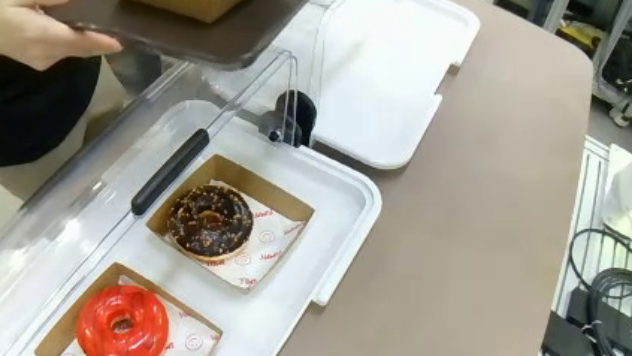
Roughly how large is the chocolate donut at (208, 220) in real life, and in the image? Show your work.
Actual span ≈ 9.0 cm
Edge pixels: (183, 249), (238, 194)
Span in pixels = sqrt((238 - 183)^2 + (249 - 194)^2) = 78 px
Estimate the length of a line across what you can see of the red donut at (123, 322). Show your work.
Actual span ≈ 8.9 cm
Edge pixels: (78, 329), (168, 329)
Span in pixels = 168 - 78 = 90 px
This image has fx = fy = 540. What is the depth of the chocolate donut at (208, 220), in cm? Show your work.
Depth = focal length * actual span / span in pixels = 540 * 9.0 / 78 = 62.3 cm
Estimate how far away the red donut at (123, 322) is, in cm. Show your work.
Depth = focal length * actual span / span in pixels = 540 * 8.9 / 90 = 53.4 cm
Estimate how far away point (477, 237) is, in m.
0.64
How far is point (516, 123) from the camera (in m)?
0.76
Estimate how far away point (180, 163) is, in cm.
41.7
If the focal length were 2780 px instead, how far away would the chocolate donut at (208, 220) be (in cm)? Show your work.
Depth = focal length * actual span / span in pixels = 2780 * 9.0 / 78 = 320.8 cm
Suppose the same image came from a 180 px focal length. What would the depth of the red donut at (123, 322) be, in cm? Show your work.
Depth = focal length * actual span / span in pixels = 180 * 8.9 / 90 = 17.8 cm
